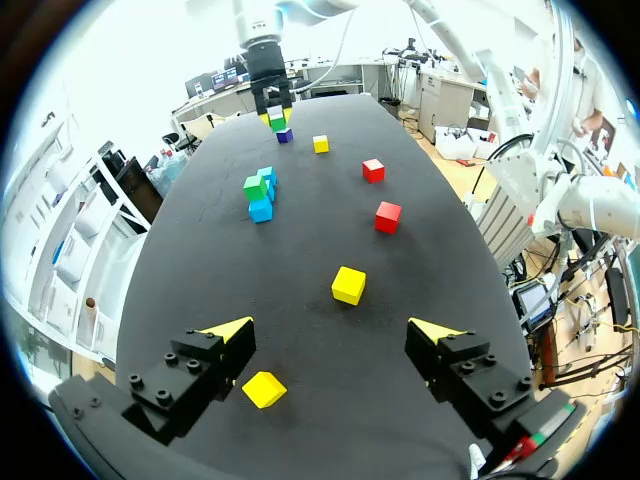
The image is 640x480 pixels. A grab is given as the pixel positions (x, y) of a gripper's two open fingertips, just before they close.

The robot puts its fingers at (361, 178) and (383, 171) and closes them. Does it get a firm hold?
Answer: Yes

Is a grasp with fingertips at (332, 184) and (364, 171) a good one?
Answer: No

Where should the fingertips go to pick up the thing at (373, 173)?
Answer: [[358, 178], [388, 171]]

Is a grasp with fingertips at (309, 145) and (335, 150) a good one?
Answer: Yes

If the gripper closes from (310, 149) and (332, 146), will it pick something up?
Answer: Yes

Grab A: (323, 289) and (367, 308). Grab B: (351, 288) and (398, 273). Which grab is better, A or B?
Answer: A

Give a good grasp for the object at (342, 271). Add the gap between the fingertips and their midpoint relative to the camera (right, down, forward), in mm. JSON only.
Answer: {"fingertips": [[329, 282], [369, 296]], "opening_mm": 53, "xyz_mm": [23, 54, 249]}

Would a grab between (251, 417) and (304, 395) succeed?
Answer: No

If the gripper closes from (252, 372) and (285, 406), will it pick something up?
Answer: Yes

